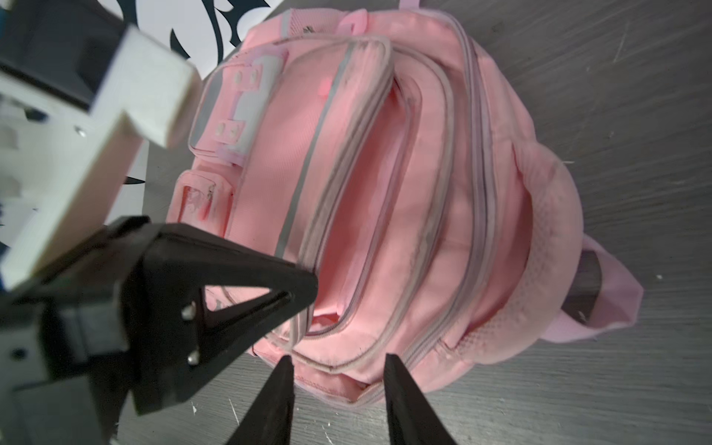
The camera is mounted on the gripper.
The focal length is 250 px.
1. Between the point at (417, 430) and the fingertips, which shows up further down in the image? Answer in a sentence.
The point at (417, 430) is further down in the image.
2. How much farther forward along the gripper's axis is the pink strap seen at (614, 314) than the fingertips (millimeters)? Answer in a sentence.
The along-axis distance from the fingertips to the pink strap seen at (614, 314) works out to 47 millimeters.
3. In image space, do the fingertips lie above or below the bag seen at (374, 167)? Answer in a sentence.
In the photo, the fingertips are below the bag seen at (374, 167).
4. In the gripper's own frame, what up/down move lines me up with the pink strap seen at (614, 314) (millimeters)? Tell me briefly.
It's 25 millimeters down in the gripper's frame.
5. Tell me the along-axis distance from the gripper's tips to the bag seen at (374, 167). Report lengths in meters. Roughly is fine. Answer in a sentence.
The bag seen at (374, 167) lies ahead of the gripper tips, along the gripper axis, by 0.09 meters.
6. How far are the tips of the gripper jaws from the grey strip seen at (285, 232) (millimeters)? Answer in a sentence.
Measured from the fingertips, the grey strip seen at (285, 232) is 85 millimeters away.
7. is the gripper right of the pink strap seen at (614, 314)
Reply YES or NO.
NO
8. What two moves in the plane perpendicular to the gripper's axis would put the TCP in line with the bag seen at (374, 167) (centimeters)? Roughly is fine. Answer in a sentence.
It's 2 centimeters to the right and 5 centimeters up in the gripper's frame.
